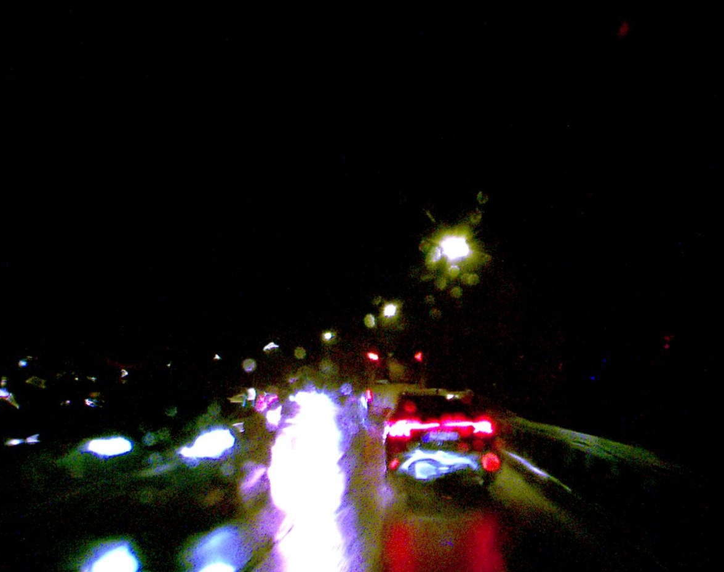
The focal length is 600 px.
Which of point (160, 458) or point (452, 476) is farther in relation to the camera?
point (160, 458)

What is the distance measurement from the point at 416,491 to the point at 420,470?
0.30 meters

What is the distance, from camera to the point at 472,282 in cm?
3838

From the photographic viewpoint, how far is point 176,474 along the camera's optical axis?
28.8 ft

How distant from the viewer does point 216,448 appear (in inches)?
363

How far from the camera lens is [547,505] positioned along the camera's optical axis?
6.95m

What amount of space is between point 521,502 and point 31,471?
7.50 metres

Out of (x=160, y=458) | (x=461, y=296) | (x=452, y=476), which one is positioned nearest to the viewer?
(x=452, y=476)

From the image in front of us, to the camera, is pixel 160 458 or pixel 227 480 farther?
pixel 227 480

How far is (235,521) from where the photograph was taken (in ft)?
23.4

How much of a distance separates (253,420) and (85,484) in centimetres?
326

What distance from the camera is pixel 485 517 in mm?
6863

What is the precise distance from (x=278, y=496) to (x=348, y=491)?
1.07m

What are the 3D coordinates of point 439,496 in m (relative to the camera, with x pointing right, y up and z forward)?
(1.04, -2.76, 7.66)

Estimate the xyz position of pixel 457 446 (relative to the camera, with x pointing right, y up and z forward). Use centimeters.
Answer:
(132, -216, 798)

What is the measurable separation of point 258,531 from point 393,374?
18455 mm

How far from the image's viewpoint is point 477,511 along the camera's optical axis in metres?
7.25

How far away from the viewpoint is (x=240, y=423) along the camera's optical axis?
30.9 ft

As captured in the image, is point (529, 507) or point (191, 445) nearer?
point (529, 507)

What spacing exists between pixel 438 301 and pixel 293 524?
121ft

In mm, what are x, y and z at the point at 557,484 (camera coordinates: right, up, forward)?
(3031, -2990, 8620)

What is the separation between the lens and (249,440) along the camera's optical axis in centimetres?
942

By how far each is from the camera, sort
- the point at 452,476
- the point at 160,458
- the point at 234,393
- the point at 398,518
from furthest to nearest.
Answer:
1. the point at 234,393
2. the point at 160,458
3. the point at 452,476
4. the point at 398,518
